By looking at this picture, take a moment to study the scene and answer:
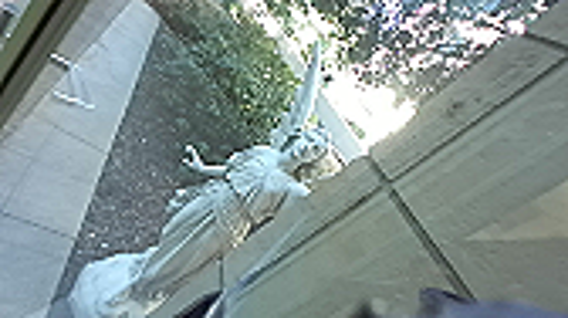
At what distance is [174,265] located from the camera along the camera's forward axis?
45.13 inches

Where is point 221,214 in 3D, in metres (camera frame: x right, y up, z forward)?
(-0.221, -0.198, 1.095)

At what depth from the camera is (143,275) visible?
121.4cm

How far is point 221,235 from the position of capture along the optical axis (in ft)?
3.55

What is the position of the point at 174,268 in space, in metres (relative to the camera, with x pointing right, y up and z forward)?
(-0.409, -0.410, 1.147)

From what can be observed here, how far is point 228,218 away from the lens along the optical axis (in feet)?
3.59

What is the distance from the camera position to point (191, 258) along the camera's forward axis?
43.69 inches

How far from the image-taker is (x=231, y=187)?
1122mm

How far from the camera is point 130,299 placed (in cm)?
125.7

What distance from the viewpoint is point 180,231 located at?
1124 millimetres

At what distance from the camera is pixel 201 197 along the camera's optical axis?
3.773 ft

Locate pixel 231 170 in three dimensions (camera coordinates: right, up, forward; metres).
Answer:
(-0.201, -0.044, 1.191)
